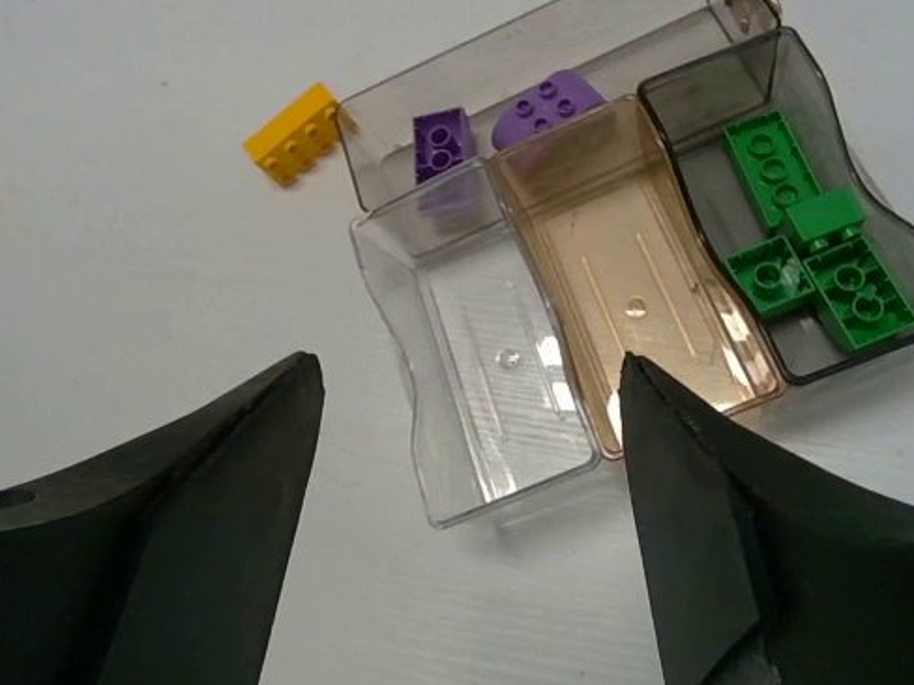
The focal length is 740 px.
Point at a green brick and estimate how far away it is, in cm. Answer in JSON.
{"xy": [765, 148], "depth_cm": 38.5}
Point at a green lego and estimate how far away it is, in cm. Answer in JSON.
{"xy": [768, 272], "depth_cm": 35.1}
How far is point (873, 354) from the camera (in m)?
0.283
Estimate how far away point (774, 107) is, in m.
0.394
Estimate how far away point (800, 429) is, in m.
0.345
